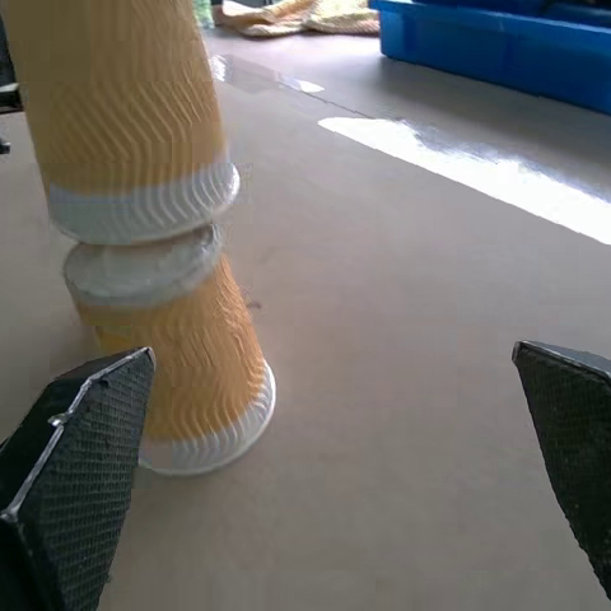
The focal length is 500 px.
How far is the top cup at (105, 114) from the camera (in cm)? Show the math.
Physical size ≈ 5.3 cm
Opposite edges: (31, 132), (213, 88)
Size in pixels = √((213 - 31)² + (132 - 88)²) = 187 px
Distance = focal length · physical size / size in pixels = 500 · 5.3 / 187 = 14.2 cm
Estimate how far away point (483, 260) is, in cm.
27.5
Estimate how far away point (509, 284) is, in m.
0.258
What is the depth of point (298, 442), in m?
0.195
